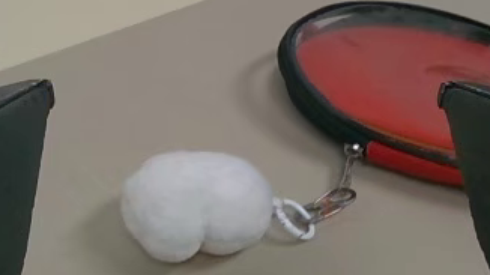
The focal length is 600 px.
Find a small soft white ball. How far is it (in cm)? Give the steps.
Position in the image: (191, 203)
Endpoints: (122, 207), (271, 207)
Size in the image = 271 − 122 = 149 px
Physical size ≈ 6.5 cm
Depth = focal length × physical size ÷ size in the image = 600 × 6.5 ÷ 149 = 26.2 cm
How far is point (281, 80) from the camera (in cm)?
39.8
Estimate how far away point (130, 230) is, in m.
0.260
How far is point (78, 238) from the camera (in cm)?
27.0
